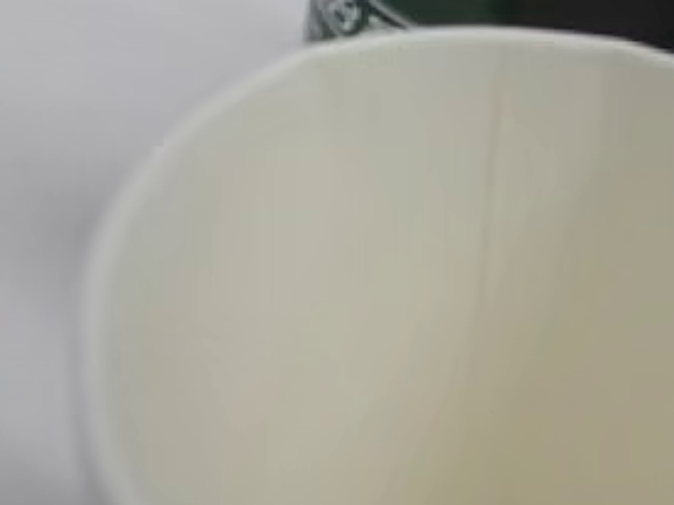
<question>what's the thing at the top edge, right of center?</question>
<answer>dark green and black object, partly cut off</answer>
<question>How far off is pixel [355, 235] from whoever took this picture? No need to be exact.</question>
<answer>12cm.</answer>
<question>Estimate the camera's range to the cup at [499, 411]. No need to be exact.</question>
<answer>14cm.</answer>
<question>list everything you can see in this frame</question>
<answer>A white cup seen from above its rim, part of a dark green and black object with a silvery pattern, and a plain light grey surface.</answer>
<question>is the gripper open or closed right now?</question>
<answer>Can't tell, no gripper fingers are clearly visible in this frame.</answer>
